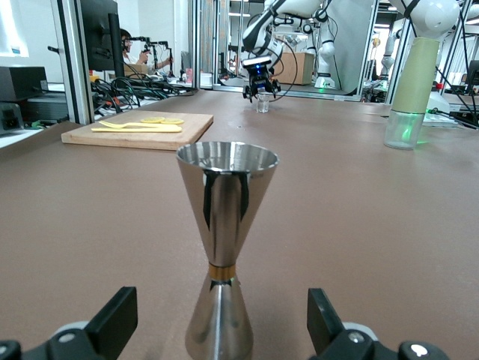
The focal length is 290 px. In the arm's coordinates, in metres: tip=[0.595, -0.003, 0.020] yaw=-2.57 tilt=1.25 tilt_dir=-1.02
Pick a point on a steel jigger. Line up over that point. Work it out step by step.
Steel jigger: at (223, 247)
Where the gripper would land: (223, 293)
Offset right in the image ≈ 0.000 m
Offset up in the image ≈ -0.013 m, ignoring height (the point only appears above the landing spot because of the viewpoint)
Image right, in the arm's axes = (cos(yaw), sin(yaw)) = (cos(-2.57), sin(-2.57)) = (-0.841, -0.541)
Image up, in the arm's axes = (-sin(yaw), cos(yaw)) = (0.541, -0.841)
Move = offset right · image right + offset up · image up = 0.000 · (-0.841, -0.541) + (-0.013) · (0.541, -0.841) = (-0.007, 0.011) m
Goal = tip + move = (0.595, -0.003) + (-0.007, 0.011) = (0.588, 0.008) m
Length of the move = √((-0.007)² + 0.011²) = 0.013 m
Lined up to begin with (within 0.02 m)? 0.013 < 0.02, so yes
